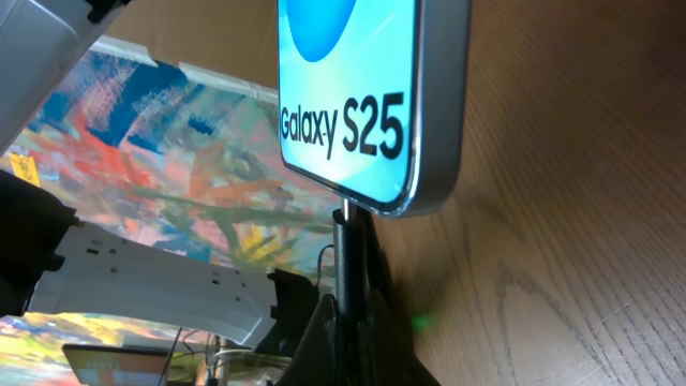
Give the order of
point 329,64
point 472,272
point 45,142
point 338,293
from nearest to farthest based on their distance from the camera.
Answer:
point 329,64 < point 338,293 < point 472,272 < point 45,142

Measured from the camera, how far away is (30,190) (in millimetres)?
295

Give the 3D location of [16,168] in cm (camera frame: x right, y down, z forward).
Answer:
(-83.3, -5.7, 88.9)

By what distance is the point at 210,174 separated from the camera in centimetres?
98.6

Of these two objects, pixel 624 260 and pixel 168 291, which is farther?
pixel 168 291

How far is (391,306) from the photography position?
1.488 feet

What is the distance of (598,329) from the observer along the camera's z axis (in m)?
0.231

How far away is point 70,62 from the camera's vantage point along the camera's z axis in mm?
201

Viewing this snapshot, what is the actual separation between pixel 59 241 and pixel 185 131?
0.633 m

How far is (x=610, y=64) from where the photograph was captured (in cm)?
25.6

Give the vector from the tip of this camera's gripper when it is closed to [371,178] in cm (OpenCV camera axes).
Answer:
(0.5, -3.7, -4.2)

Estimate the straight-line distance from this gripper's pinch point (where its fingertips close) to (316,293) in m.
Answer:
0.318

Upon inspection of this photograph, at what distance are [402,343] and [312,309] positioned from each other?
336mm

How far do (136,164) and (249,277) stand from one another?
73.6 centimetres

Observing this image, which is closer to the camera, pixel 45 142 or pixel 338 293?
pixel 338 293

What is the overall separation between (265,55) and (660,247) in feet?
2.376

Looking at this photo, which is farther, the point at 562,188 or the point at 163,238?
the point at 163,238

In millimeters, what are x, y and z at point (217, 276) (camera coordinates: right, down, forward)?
(-121, 84, 343)

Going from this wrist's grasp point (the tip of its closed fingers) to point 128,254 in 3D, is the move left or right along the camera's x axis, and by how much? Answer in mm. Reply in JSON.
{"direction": "left", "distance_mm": 189}

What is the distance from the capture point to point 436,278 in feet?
1.260

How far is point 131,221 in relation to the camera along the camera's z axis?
1085 mm

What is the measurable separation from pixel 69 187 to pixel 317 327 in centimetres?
115.2

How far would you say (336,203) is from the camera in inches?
45.09

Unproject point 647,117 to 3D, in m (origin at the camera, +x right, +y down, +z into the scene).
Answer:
(0.204, -0.049, 0.228)

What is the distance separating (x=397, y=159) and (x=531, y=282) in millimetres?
290

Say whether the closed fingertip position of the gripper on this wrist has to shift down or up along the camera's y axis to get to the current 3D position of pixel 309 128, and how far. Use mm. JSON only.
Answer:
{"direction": "up", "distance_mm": 49}

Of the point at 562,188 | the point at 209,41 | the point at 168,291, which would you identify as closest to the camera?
the point at 562,188
